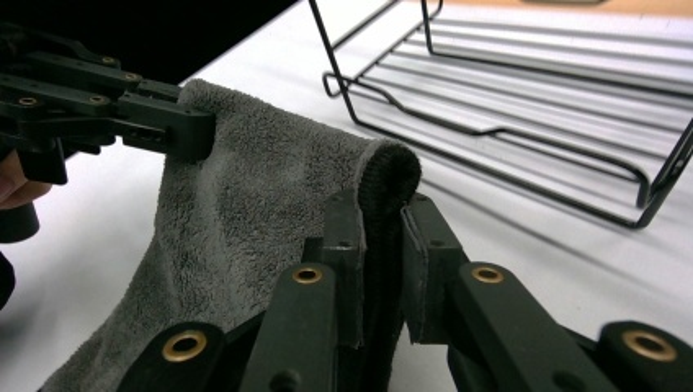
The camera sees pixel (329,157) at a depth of 13.0 centimeters.
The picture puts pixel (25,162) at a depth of 16.7 centimeters.
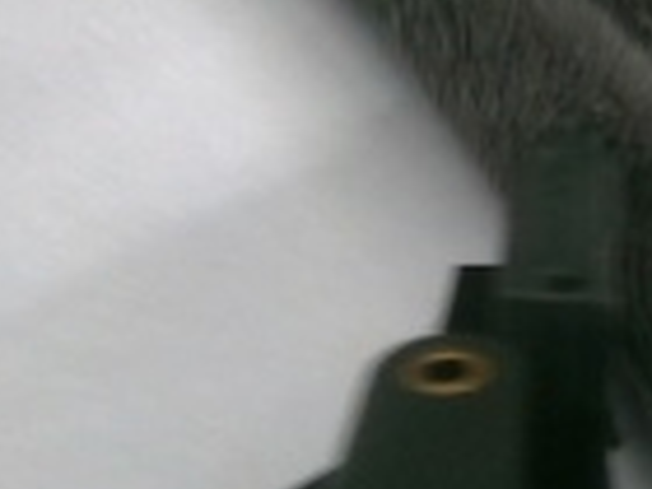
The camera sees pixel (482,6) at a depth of 11.2 centimeters.
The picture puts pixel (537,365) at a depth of 7.4 centimeters.
